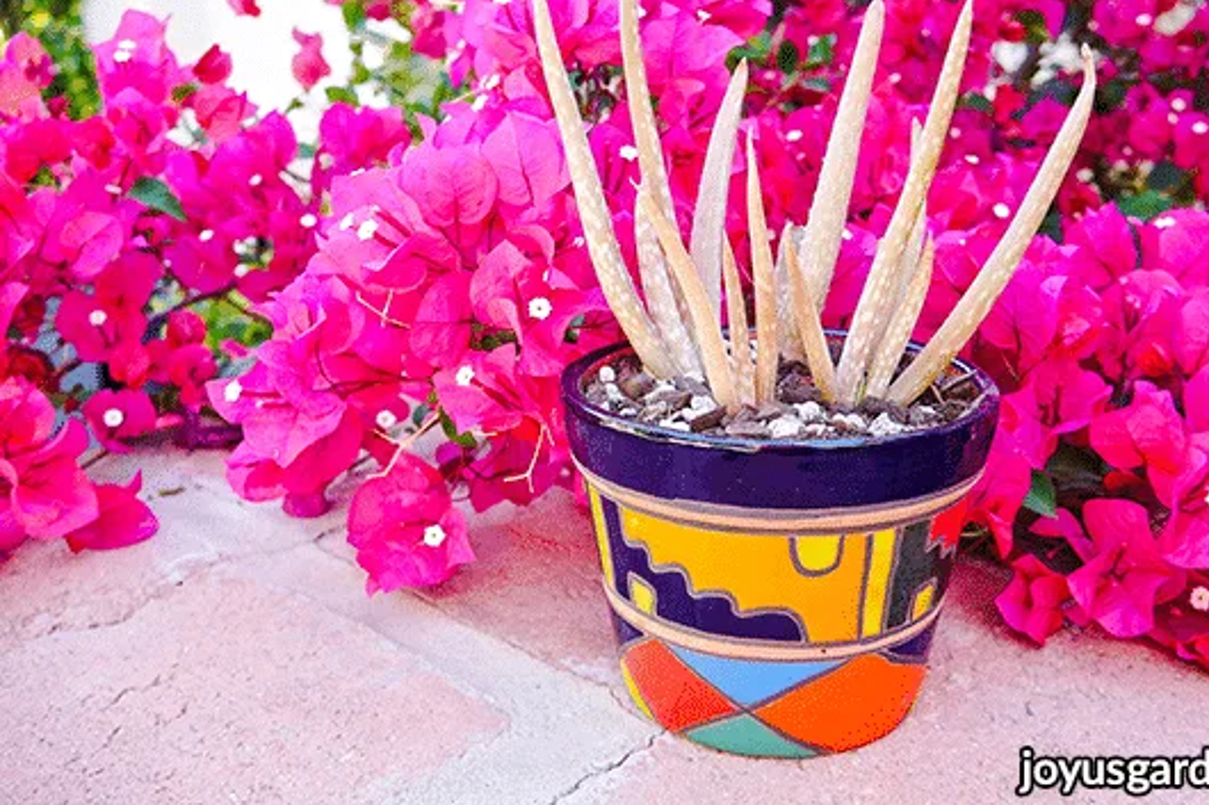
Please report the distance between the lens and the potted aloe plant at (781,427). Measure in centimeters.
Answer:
Maybe 74.7 cm.
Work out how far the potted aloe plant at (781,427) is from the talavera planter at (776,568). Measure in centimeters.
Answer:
The distance is about 5.6 cm.
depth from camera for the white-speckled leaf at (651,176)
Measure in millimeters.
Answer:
It's 786 mm away.
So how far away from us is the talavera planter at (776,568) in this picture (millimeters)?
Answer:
I'd estimate 737 mm.
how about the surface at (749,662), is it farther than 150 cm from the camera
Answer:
No
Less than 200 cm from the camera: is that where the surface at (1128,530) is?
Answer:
Yes
